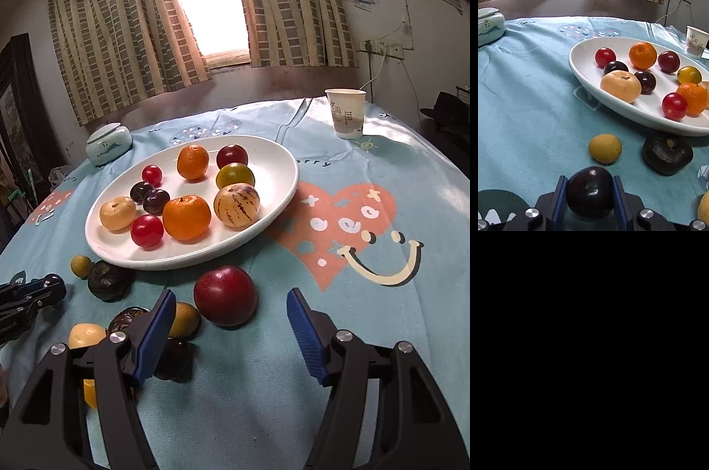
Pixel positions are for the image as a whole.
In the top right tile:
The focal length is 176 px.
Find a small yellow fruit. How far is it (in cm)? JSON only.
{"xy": [605, 148], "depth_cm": 14.2}
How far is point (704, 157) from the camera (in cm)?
16.4
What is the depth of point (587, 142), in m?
0.165
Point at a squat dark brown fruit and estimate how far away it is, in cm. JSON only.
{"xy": [667, 154], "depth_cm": 14.0}
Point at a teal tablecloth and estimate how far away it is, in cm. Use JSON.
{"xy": [503, 114], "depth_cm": 17.8}
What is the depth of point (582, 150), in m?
0.159
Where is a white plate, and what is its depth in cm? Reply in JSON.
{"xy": [697, 128], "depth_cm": 14.1}
